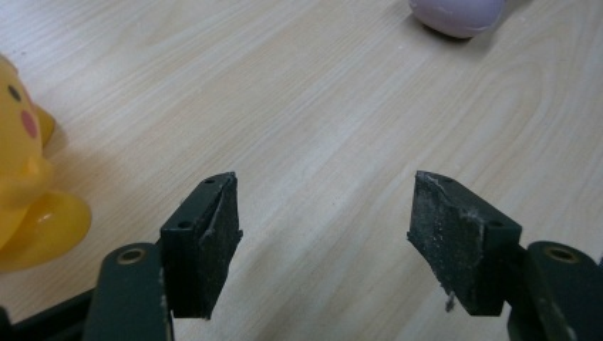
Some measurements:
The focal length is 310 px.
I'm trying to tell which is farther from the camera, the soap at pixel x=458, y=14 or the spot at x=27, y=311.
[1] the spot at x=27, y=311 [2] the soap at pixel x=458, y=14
2
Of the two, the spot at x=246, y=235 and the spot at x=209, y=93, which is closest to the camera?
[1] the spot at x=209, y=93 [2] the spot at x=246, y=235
2
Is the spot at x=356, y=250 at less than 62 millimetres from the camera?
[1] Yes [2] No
2
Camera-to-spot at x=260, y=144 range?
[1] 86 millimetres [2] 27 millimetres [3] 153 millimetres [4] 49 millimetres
3
